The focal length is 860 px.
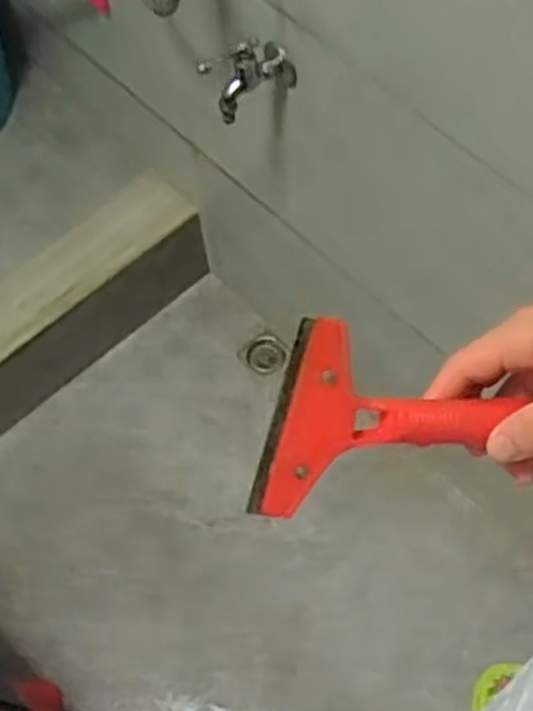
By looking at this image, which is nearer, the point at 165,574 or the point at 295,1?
the point at 295,1

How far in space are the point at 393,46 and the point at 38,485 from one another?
98.2cm

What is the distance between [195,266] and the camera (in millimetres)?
1727

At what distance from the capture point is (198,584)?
4.870ft

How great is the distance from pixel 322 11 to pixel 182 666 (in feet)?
3.298

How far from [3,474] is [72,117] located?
0.697 m

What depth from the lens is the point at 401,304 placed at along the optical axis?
1351 mm

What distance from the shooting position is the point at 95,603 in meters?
1.464

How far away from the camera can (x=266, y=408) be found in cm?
164.5

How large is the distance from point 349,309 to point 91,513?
589 millimetres

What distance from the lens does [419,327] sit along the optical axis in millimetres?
1370

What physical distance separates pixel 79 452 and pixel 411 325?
2.178 ft

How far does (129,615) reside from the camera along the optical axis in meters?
1.451

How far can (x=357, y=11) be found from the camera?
3.238 feet

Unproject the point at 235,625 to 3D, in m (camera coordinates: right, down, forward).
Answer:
(-0.052, 0.463, 1.447)

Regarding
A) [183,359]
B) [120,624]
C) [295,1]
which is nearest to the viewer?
[295,1]

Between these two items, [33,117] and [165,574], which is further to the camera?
[33,117]

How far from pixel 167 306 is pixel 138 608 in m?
0.598

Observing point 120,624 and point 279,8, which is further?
point 120,624

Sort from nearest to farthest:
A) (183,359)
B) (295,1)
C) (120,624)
(295,1)
(120,624)
(183,359)

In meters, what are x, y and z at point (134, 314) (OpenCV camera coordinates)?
(-0.248, -0.072, 1.698)

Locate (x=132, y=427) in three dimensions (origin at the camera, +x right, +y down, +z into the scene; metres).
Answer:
(-0.247, 0.139, 1.641)

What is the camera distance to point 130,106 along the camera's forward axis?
1.585m
